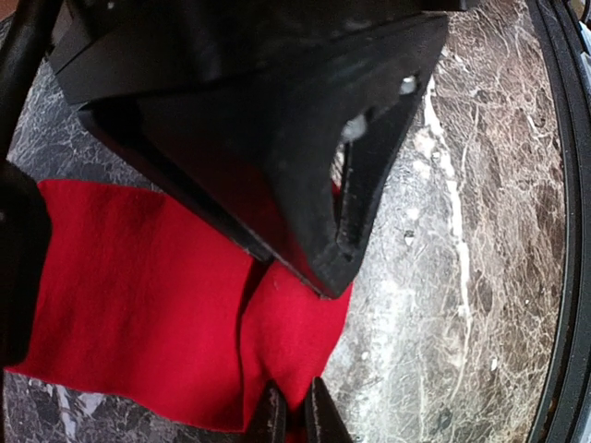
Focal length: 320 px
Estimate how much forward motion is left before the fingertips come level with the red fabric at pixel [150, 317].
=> Around 1.4 centimetres
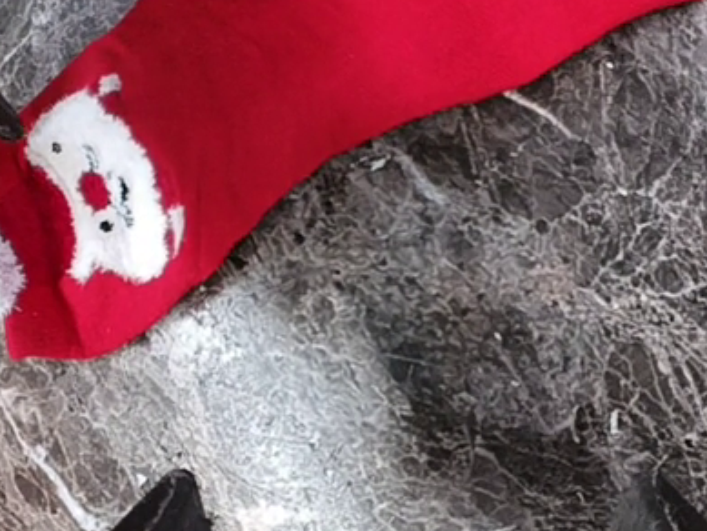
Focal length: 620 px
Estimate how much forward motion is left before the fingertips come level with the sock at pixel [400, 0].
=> Around 11.0 centimetres
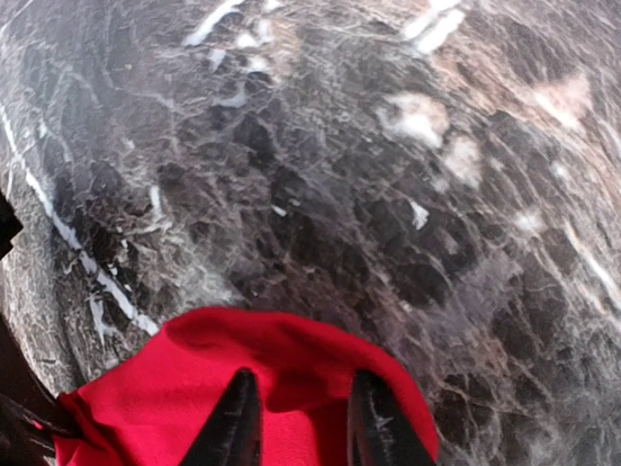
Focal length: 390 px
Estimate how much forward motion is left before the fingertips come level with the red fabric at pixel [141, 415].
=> Around 1.5 centimetres
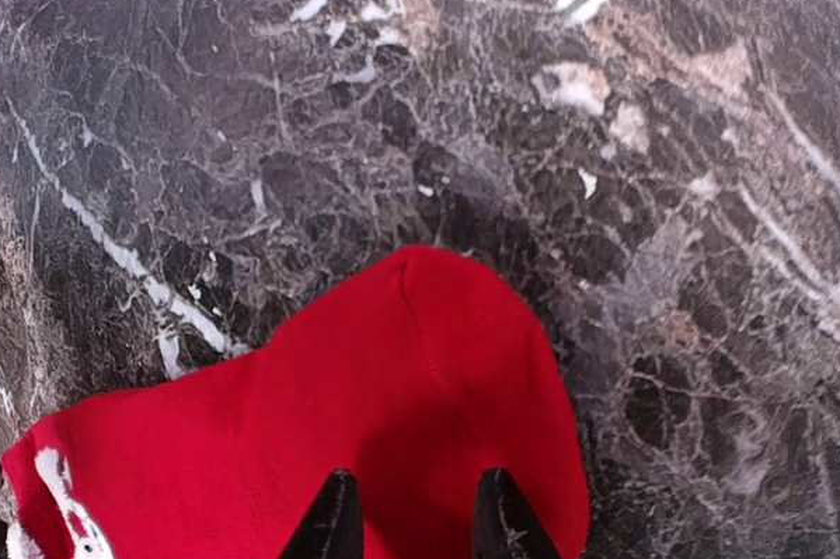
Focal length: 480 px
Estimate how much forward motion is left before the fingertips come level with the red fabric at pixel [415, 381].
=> Around 1.6 centimetres
